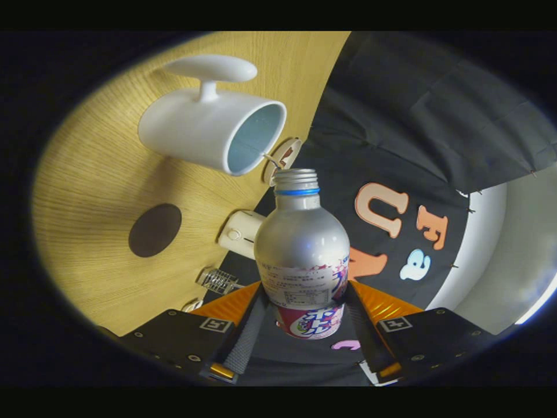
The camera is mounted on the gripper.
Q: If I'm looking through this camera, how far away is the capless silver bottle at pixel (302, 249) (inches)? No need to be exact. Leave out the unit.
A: 4
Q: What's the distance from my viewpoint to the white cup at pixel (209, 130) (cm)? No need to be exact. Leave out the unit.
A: 9
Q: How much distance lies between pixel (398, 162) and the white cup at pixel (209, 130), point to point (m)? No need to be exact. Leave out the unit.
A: 1.01
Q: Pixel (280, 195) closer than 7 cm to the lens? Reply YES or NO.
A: NO.
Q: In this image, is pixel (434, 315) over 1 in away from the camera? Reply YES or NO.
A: YES.
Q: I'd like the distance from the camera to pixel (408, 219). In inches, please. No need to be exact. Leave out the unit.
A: 32
